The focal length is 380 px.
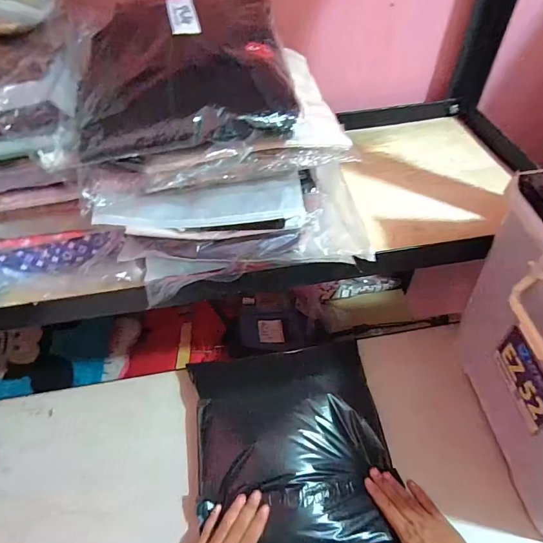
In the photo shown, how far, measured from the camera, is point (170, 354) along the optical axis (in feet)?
3.903

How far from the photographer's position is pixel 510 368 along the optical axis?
486 millimetres

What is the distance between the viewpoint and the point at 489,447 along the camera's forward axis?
0.547m

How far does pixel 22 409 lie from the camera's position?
601 millimetres

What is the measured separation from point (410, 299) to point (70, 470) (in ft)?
3.266

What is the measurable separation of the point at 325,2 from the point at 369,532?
2.748 feet

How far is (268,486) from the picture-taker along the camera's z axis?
1.609 feet

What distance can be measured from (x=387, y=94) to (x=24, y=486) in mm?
941

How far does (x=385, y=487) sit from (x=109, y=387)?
0.456 m

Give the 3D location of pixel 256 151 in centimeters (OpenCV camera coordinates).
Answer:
(-1.7, -13.4, 42.2)

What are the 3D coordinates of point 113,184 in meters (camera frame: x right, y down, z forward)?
(-0.184, -0.101, 0.436)

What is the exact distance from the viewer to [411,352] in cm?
63.4

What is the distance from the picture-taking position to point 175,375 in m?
0.655

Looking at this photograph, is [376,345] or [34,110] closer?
[34,110]

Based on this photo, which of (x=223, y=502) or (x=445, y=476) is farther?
(x=445, y=476)

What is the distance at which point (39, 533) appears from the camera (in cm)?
50.8

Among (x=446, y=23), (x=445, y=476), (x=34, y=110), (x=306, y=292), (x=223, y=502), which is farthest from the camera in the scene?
(x=306, y=292)

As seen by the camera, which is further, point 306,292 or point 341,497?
point 306,292

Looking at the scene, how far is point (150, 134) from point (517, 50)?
31.73 inches

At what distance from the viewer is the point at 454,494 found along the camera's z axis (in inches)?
20.89

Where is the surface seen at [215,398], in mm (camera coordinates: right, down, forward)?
(-82, 186, 549)

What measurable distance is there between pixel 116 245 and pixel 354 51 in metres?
0.579

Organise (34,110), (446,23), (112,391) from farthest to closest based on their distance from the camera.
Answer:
(446,23)
(112,391)
(34,110)
